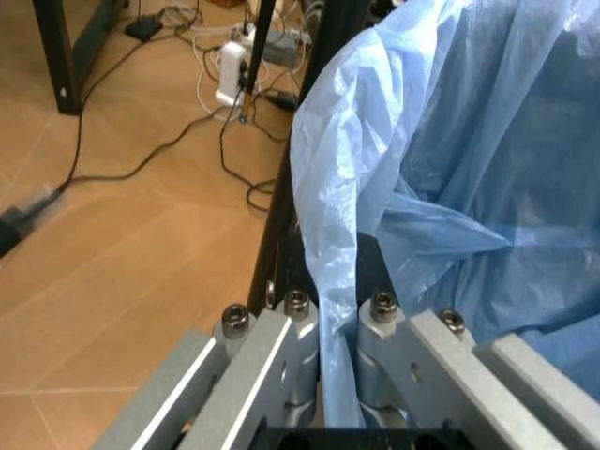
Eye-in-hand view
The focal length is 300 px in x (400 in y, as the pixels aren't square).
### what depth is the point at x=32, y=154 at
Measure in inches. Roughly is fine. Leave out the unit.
31

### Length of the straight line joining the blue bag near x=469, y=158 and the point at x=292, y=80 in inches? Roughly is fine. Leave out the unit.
52

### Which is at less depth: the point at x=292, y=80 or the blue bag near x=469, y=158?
blue bag near x=469, y=158

